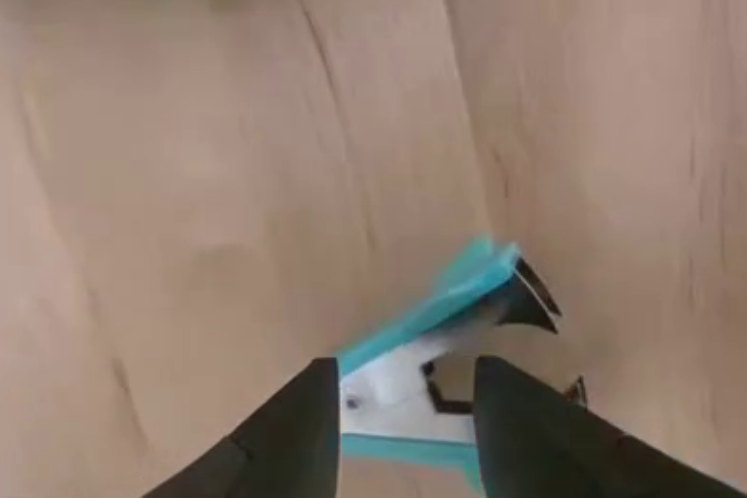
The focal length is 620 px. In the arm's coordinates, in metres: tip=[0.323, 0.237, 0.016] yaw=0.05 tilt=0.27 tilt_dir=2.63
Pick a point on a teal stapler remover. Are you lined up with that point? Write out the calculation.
Teal stapler remover: pixel (443, 350)
Going straight down, the gripper lands at: (422, 356)
Offset right in the image ≈ 0.004 m
Offset up in the image ≈ 0.002 m
Image right, in the arm's axes = (cos(yaw), sin(yaw)) = (cos(0.05), sin(0.05)) = (0.999, 0.050)
Image up, in the arm's axes = (-sin(yaw), cos(yaw)) = (-0.050, 0.999)
Move = offset right × image right + offset up × image up = 0.004 × (0.999, 0.050) + 0.002 × (-0.050, 0.999) = (0.004, 0.002) m
Goal = tip + move = (0.323, 0.237) + (0.004, 0.002) = (0.327, 0.239) m
Length of the move = √(0.004² + 0.002²) = 0.004 m
Lined up (within 0.02 m)? 0.004 < 0.02, so yes
